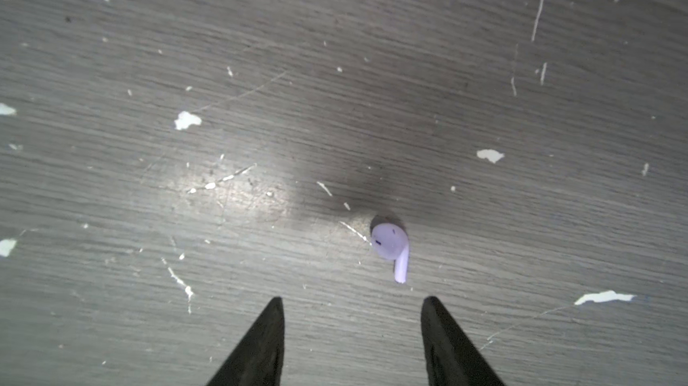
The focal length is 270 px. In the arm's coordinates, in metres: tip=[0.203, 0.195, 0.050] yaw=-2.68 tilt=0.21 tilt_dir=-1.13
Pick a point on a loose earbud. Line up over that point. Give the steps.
Loose earbud: at (389, 246)
Spot straight below the gripper: (353, 243)
Error right in the image ≈ 0.017 m
Error up in the image ≈ 0.004 m
Image right, in the arm's axes = (cos(yaw), sin(yaw)) = (cos(-2.68), sin(-2.68)) = (-0.895, -0.445)
Image up, in the arm's axes = (-sin(yaw), cos(yaw)) = (0.445, -0.895)
Move = error right × image right + error up × image up = 0.017 × (-0.895, -0.445) + 0.004 × (0.445, -0.895) = (-0.013, -0.011) m
Goal = tip + move = (0.203, 0.195) + (-0.013, -0.011) = (0.190, 0.184) m
Length of the move = √((-0.013)² + (-0.011)²) = 0.017 m
Lined up before the move (within 0.02 m)? 0.017 < 0.02, so yes
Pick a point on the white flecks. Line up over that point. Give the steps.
White flecks: at (187, 121)
Spot straight below the gripper: (353, 243)
Error right in the image ≈ -0.070 m
Error up in the image ≈ 0.057 m
Image right, in the arm's axes = (cos(yaw), sin(yaw)) = (cos(-2.68), sin(-2.68)) = (-0.895, -0.445)
Image up, in the arm's axes = (-sin(yaw), cos(yaw)) = (0.445, -0.895)
Move = error right × image right + error up × image up = -0.070 × (-0.895, -0.445) + 0.057 × (0.445, -0.895) = (0.088, -0.020) m
Goal = tip + move = (0.203, 0.195) + (0.088, -0.020) = (0.291, 0.175) m
Length of the move = √(0.088² + (-0.020)²) = 0.090 m
Lined up before the move (within 0.02 m)? 0.090 ≥ 0.02, so no
